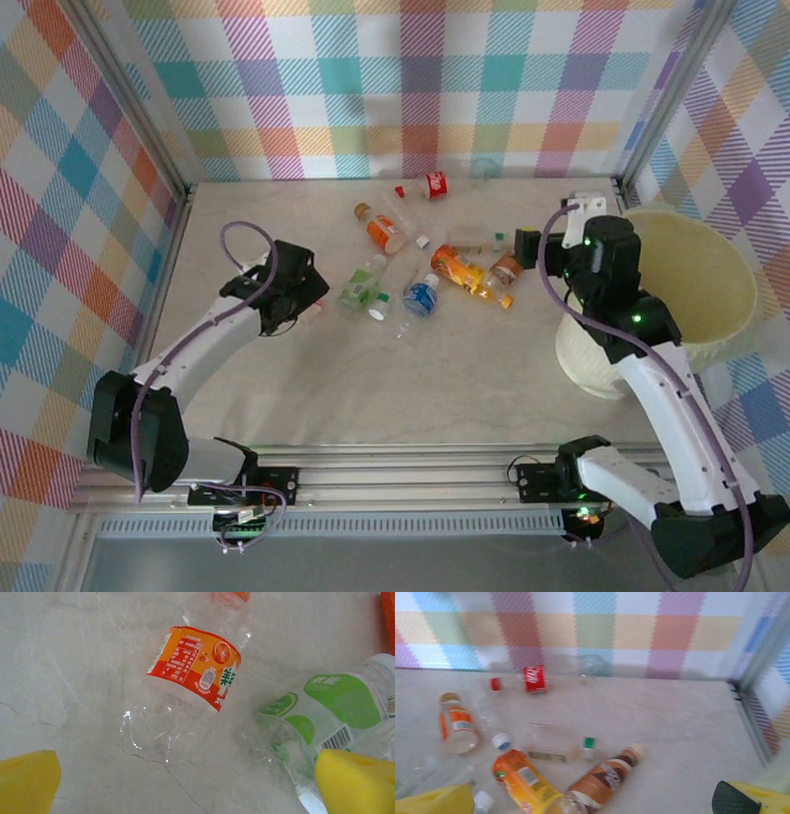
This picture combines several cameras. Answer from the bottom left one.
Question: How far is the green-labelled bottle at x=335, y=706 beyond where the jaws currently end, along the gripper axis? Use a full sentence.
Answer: The green-labelled bottle at x=335, y=706 lies ahead of the gripper tips, along the gripper axis, by 9 cm.

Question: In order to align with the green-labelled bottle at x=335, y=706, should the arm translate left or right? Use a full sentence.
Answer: In the photo, the green-labelled bottle at x=335, y=706 is found to the right of the gripper.

